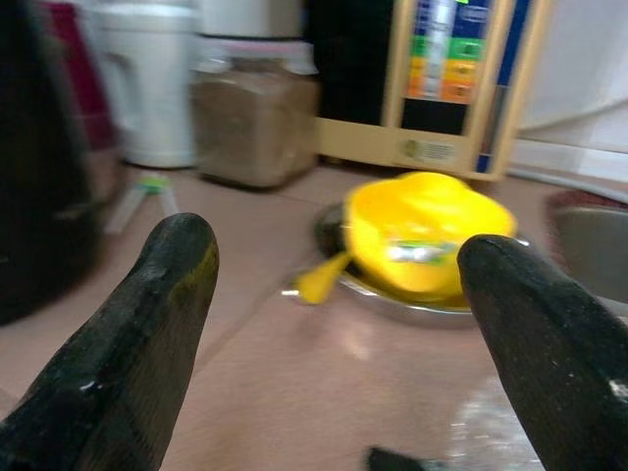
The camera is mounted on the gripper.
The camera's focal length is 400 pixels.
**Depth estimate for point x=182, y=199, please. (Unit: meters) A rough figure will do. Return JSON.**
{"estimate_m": 0.39}

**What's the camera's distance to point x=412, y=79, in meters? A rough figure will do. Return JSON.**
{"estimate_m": 0.40}

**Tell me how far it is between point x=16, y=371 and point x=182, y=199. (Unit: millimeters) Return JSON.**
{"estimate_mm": 213}

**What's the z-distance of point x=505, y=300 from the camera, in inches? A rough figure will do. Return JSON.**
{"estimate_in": 3}

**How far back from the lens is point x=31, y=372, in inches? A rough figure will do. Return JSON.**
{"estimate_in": 8}

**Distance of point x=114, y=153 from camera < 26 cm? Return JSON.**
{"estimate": false}

